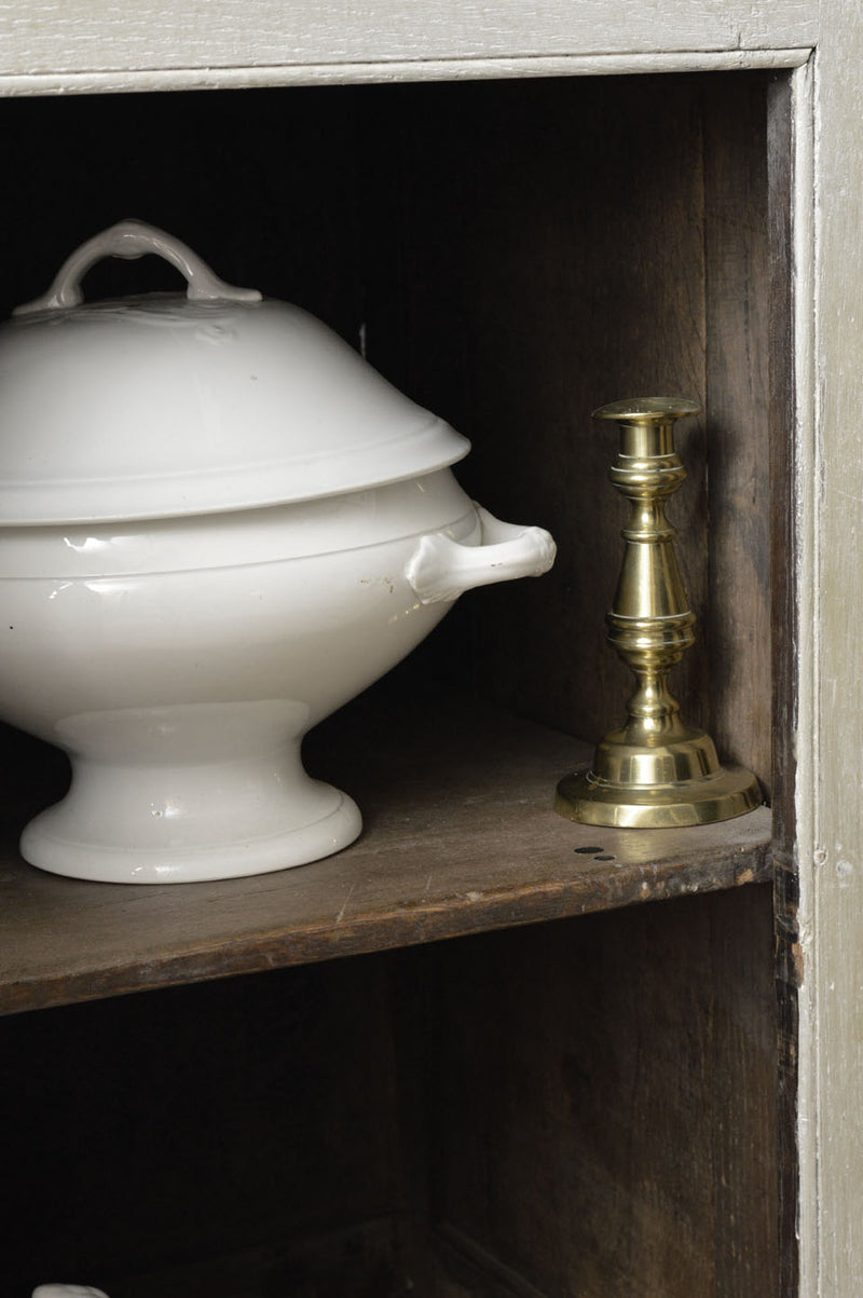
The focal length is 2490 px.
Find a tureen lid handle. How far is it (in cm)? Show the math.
Pixel: (129, 249)
Opposite edges: (13, 312), (255, 288)
Span in the image = sqrt((255 - 13)**2 + (312 - 288)**2) = 243 px
Real span ~ 11.3 cm
Depth = focal length * real span / span in the image = 2490 * 11.3 / 243 = 115.8 cm
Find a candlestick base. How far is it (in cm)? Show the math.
Pixel: (656, 786)
Opposite edges: (557, 788), (756, 783)
Span in the image = sqrt((756 - 557)**2 + (788 - 783)**2) = 199 px
Real span ~ 9.7 cm
Depth = focal length * real span / span in the image = 2490 * 9.7 / 199 = 121.4 cm
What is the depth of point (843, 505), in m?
1.115
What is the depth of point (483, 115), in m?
1.386
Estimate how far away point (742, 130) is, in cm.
117.9
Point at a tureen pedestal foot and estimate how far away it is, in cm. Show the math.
Pixel: (190, 800)
Opposite edges: (31, 820), (345, 794)
Span in the image = sqrt((345 - 31)**2 + (820 - 794)**2) = 315 px
Real span ~ 14.6 cm
Depth = focal length * real span / span in the image = 2490 * 14.6 / 315 = 115.4 cm
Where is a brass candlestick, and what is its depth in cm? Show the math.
Pixel: (652, 646)
Opposite edges: (647, 397), (659, 825)
Span in the image = sqrt((659 - 647)**2 + (825 - 397)**2) = 428 px
Real span ~ 20.8 cm
Depth = focal length * real span / span in the image = 2490 * 20.8 / 428 = 121.0 cm
